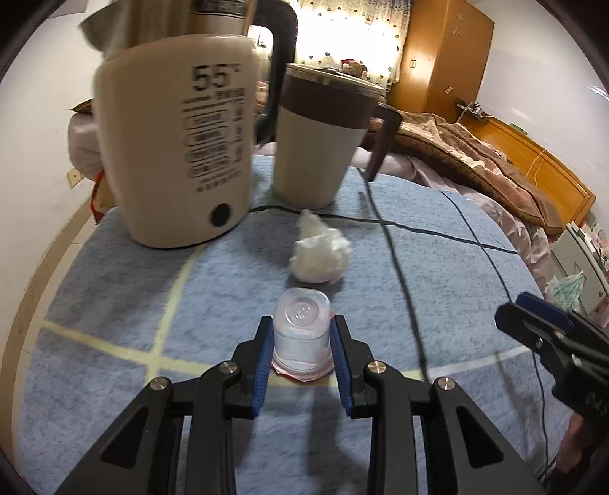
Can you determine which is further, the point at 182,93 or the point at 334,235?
the point at 334,235

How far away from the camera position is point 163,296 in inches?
5.34

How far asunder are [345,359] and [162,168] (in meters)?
0.150

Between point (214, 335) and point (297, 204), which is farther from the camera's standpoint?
point (297, 204)

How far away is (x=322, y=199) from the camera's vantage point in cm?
22.6

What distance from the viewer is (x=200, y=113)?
0.363 feet

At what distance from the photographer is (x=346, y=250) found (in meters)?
0.156

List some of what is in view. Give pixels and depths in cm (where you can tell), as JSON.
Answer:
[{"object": "cloth", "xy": [114, 305], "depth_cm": 12.2}, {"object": "kettle", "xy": [175, 141], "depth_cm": 11.4}, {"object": "crumpled white tissue", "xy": [320, 255], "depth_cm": 14.5}, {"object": "upturned clear plastic cup", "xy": [302, 331]}, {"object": "black cable", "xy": [396, 261]}]

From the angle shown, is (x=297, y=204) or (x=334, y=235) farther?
(x=297, y=204)

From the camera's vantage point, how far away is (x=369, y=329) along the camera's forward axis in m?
0.146

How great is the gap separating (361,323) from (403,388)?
0.276 feet

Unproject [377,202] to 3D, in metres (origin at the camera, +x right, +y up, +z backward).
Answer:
(0.090, 0.071, -0.260)

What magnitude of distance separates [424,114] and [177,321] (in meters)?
2.058

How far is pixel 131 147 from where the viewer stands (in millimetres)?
106

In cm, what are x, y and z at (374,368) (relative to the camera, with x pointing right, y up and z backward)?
(2.6, -3.8, -7.6)

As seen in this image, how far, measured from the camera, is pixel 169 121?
0.339ft

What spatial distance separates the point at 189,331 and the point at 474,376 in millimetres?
203

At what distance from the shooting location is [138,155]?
0.364ft
